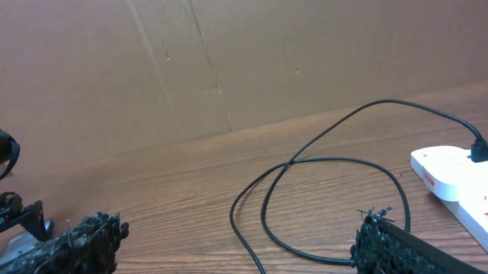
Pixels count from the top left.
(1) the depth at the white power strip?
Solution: around 262 millimetres
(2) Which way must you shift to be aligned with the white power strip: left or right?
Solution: right
